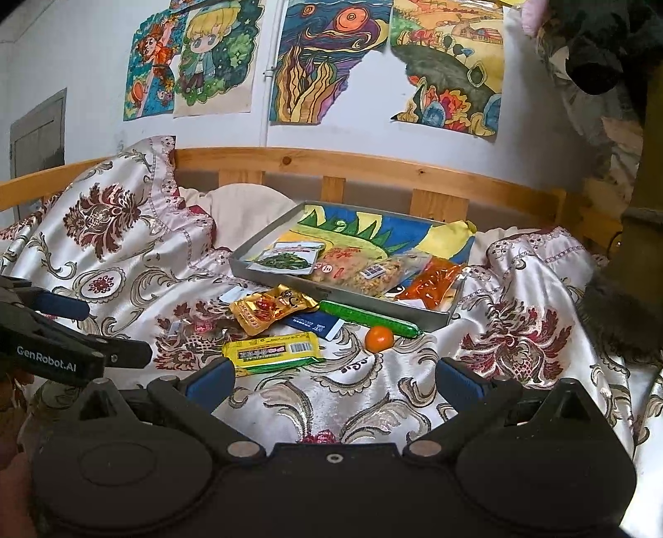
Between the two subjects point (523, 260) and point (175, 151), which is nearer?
point (523, 260)

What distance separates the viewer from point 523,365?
0.274m

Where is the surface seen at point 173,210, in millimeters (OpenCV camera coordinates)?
(-320, -150, 541)

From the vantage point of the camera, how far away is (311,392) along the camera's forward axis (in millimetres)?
223

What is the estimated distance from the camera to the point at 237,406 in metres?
0.224

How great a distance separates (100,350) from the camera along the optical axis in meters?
0.128

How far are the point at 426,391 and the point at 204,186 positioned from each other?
0.677m

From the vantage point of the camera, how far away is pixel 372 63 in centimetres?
54.1

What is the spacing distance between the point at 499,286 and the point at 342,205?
13.35 inches

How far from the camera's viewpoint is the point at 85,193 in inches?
15.99

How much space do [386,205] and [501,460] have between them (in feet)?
1.979

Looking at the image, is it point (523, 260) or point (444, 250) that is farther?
point (444, 250)

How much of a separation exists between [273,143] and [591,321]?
697 millimetres

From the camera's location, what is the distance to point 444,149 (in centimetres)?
58.4

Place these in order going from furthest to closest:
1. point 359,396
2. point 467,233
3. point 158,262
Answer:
point 467,233 > point 158,262 > point 359,396

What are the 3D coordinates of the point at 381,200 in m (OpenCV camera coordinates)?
(0.094, -0.174, 0.610)

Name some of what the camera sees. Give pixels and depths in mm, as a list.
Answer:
- yellow bar [273, 352]: 312 mm
- gold packet [269, 311]: 376 mm
- small orange ball [379, 339]: 338 mm
- green stick [368, 318]: 372 mm
- grey tray [356, 296]: 383 mm

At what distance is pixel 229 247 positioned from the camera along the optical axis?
1.880ft
